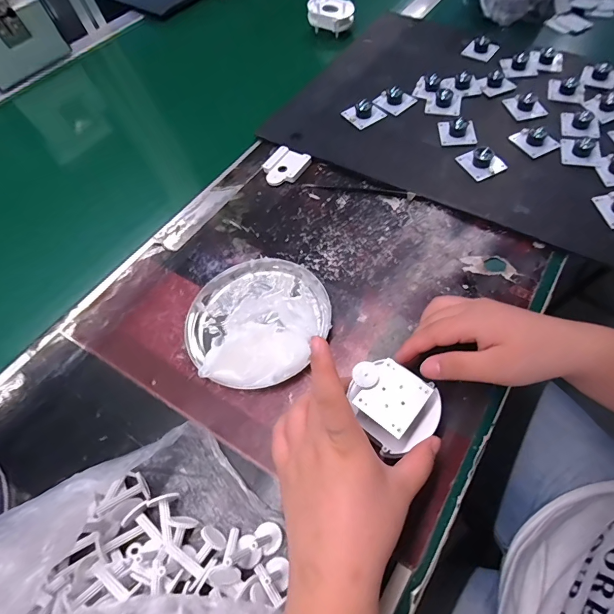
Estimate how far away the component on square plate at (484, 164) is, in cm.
43.3
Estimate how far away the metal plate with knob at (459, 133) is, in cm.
46.1
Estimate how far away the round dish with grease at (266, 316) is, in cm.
34.3
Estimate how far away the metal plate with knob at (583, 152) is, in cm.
43.9
